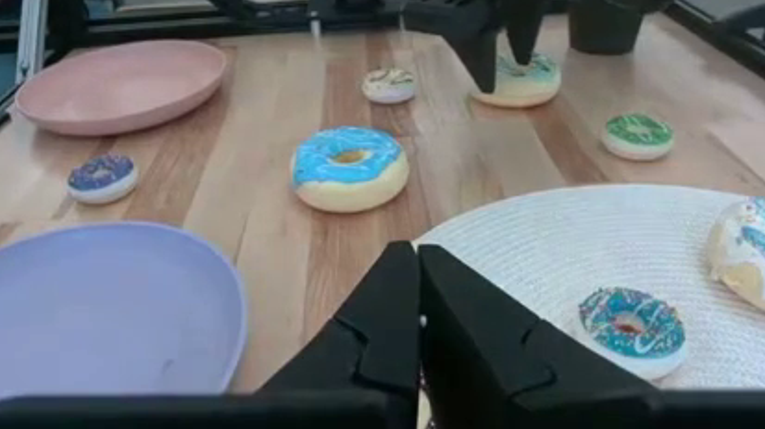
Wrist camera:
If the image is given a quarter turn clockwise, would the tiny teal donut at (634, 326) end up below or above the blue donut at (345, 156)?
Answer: Below
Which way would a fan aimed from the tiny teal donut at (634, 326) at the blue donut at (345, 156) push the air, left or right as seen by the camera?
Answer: Left
